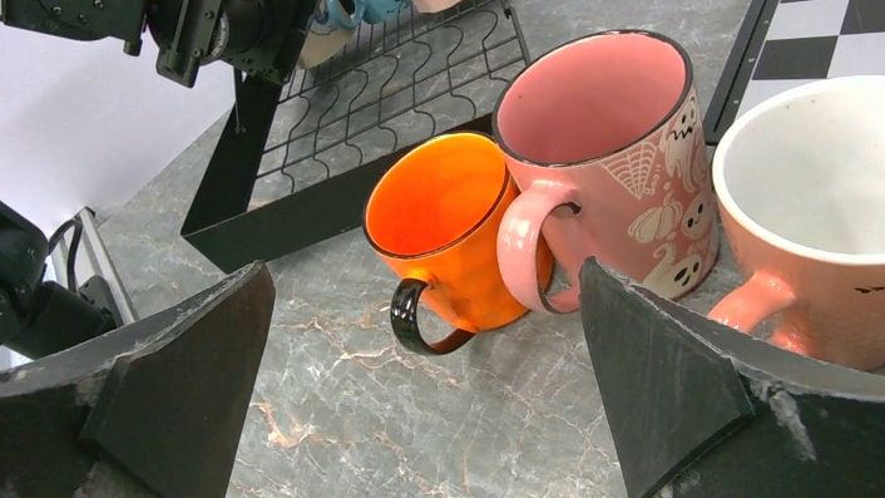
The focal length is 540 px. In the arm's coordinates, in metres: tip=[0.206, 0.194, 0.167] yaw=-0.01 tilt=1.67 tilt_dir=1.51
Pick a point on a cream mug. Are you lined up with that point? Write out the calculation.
Cream mug: pixel (840, 159)
Going straight down, the gripper lands at: (576, 469)
Error right in the image ≈ 0.141 m
Error up in the image ≈ 0.072 m
Image right, in the arm's axes = (cos(yaw), sin(yaw)) = (cos(-0.01), sin(-0.01)) = (1.000, -0.010)
Image up, in the arm's axes = (-sin(yaw), cos(yaw)) = (0.010, 1.000)
Move = error right · image right + error up · image up = 0.141 · (1.000, -0.010) + 0.072 · (0.010, 1.000) = (0.142, 0.071) m
New position = tip + move = (0.206, 0.194) + (0.142, 0.071) = (0.348, 0.265) m
Distance to move = √(0.142² + 0.071²) = 0.159 m
Lined up (within 0.02 m)? 0.159 ≥ 0.02, so no
